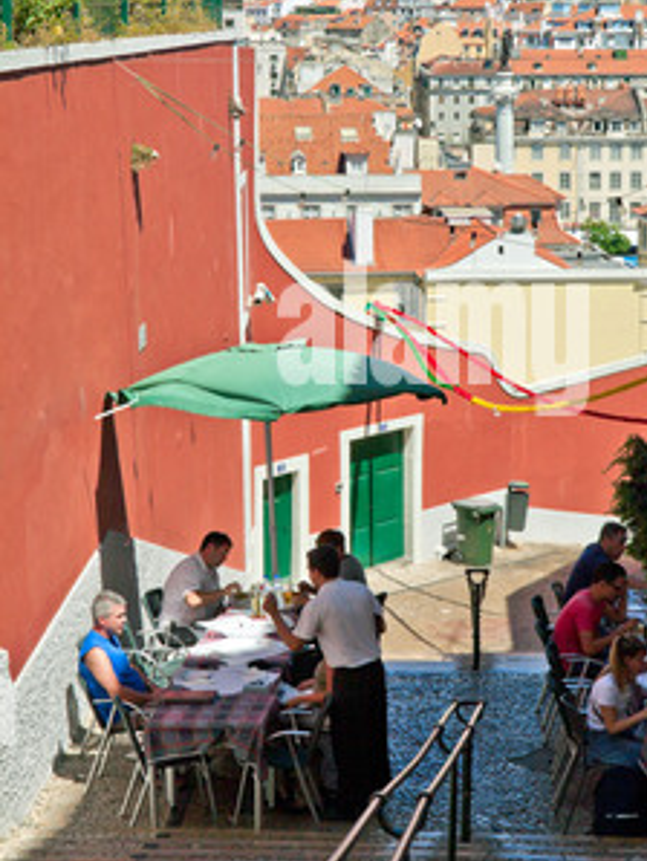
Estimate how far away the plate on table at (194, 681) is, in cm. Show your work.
Edge pixels: (171, 677), (215, 682)
Real span ≈ 20.3 cm
Span in the image = √((215 - 171)² + (682 - 677)²) = 44 px
Focal length ≈ 1730 px
Depth = focal length · real span / span in the image = 1730 · 20.3 / 44 = 798.2 cm
